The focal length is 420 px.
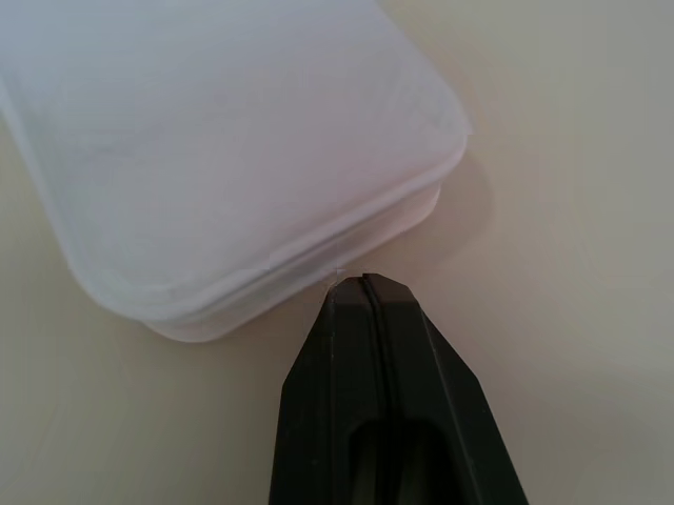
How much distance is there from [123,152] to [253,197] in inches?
1.32

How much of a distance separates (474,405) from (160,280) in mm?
59

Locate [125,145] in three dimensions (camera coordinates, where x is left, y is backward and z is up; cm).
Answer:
(4.7, -9.5, 2.5)

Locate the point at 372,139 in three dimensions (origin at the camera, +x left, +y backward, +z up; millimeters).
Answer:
(-9, -93, 25)

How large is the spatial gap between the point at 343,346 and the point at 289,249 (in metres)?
0.025

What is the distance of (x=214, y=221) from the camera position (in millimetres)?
85

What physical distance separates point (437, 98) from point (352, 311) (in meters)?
0.059

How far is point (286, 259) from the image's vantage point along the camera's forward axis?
0.081 m

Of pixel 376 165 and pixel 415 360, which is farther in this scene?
pixel 376 165

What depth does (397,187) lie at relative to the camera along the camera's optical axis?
0.088m

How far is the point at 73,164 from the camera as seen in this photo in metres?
0.093

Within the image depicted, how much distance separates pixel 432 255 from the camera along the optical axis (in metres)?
0.110

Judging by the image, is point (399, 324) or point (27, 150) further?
point (27, 150)

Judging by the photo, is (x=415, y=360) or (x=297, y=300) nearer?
(x=415, y=360)

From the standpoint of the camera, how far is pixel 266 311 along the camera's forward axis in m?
0.100

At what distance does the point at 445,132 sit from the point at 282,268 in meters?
0.048

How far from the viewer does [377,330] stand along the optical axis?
6.7cm

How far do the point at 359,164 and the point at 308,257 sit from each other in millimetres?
23

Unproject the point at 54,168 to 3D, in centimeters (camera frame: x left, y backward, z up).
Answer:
(6.3, -9.3, 1.9)

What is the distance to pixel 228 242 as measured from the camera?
0.271ft

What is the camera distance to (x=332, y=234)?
84mm
